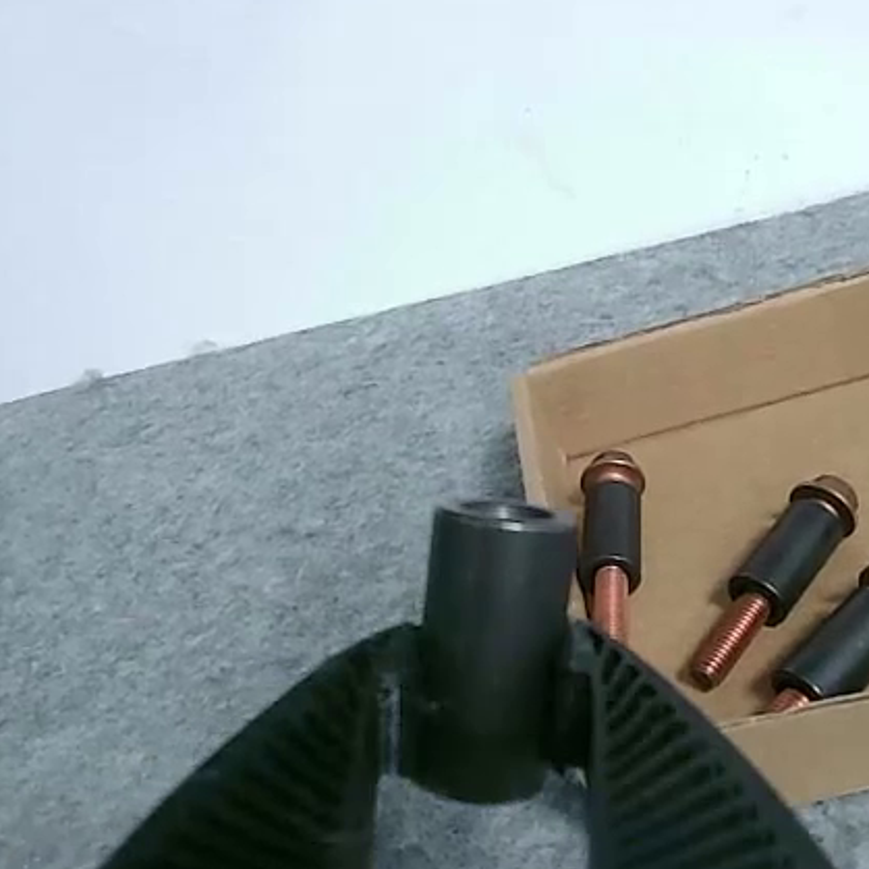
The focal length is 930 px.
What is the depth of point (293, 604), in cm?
30.8
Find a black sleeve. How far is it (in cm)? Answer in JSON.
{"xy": [494, 594], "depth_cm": 12.2}
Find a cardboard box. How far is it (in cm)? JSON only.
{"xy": [739, 376], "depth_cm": 31.6}
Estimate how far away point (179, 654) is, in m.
0.303
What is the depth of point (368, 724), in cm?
10.5
